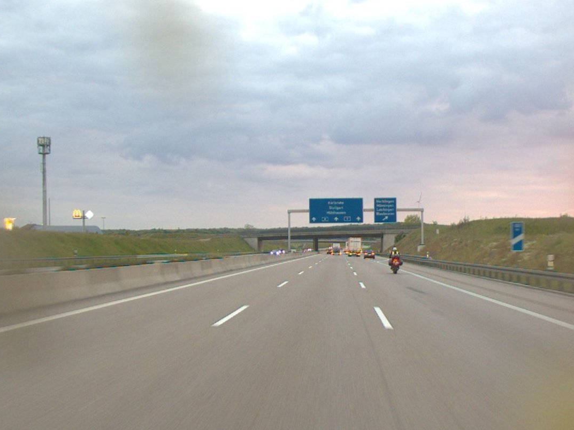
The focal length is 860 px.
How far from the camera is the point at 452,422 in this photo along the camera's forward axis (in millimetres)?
7583

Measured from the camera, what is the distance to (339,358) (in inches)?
472

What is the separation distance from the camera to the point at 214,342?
14.0 metres

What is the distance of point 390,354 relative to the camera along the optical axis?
40.6ft

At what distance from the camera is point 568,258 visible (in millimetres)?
46194

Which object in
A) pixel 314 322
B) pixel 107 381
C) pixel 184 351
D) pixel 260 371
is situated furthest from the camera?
pixel 314 322

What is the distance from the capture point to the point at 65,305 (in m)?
22.2

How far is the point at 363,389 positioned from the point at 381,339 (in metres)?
5.20

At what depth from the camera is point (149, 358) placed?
12.0 meters

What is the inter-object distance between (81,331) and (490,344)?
7.18 meters

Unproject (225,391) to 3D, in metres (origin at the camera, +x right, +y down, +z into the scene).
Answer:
(-0.65, 1.79, 9.20)

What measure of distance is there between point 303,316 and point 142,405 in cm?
1125

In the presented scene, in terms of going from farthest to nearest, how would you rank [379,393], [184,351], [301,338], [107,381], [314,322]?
[314,322] > [301,338] > [184,351] > [107,381] > [379,393]

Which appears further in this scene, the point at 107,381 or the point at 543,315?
the point at 543,315

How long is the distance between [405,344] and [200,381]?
4782 mm

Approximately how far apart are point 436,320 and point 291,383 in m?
9.21

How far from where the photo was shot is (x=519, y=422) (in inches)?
297

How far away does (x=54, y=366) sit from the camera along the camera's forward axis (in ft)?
36.5

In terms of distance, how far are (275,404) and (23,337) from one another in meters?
7.48

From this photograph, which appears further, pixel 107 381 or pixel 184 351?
pixel 184 351

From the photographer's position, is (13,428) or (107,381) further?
(107,381)

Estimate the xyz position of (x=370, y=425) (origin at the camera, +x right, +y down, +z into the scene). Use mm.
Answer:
(734, 1761, 7484)

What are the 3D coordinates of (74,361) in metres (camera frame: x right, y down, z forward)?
(-2.81, 1.87, 11.66)
